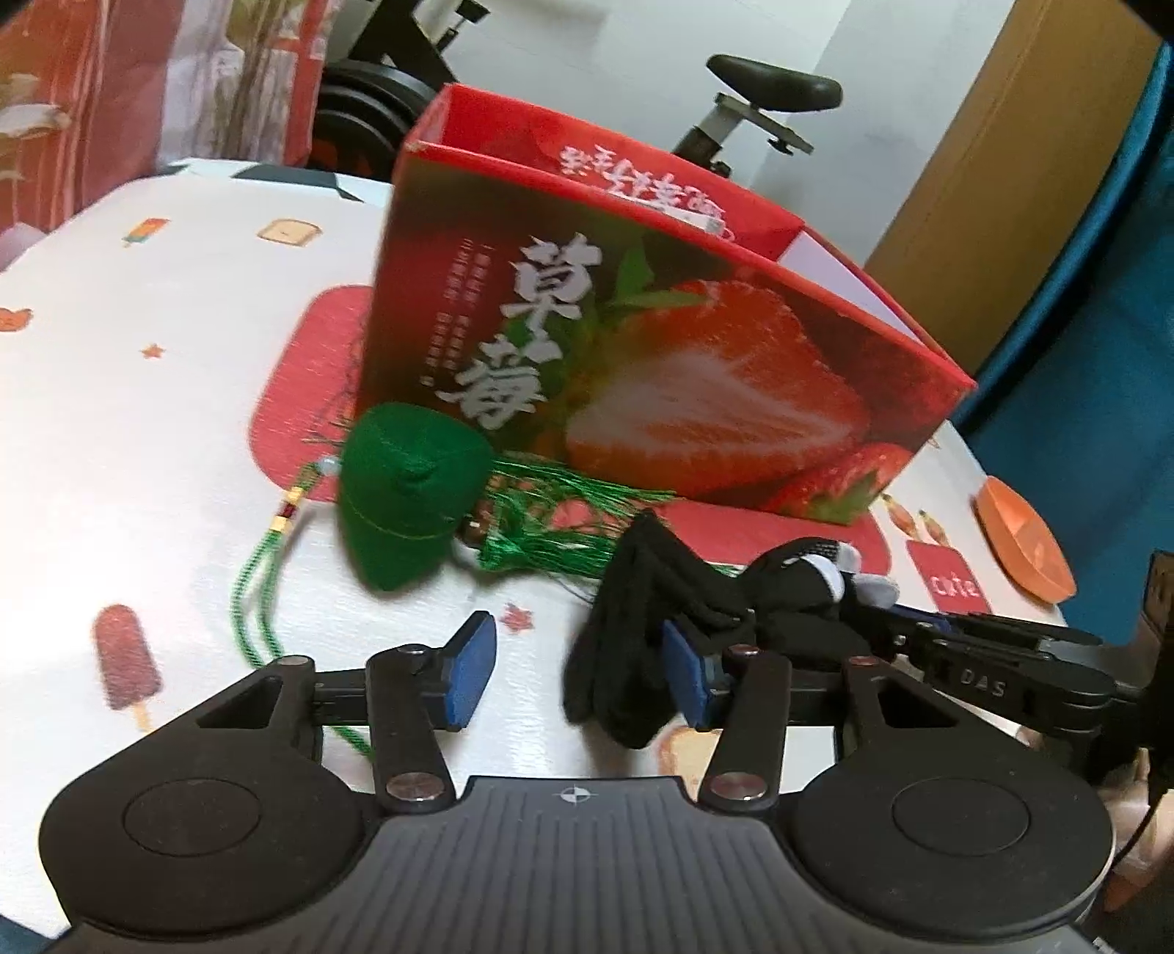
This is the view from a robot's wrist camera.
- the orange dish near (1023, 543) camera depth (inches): 15.7
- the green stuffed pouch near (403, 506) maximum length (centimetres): 6.1
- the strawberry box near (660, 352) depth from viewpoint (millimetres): 208
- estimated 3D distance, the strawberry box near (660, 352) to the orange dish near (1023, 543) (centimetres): 45.3
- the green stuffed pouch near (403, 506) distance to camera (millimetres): 159
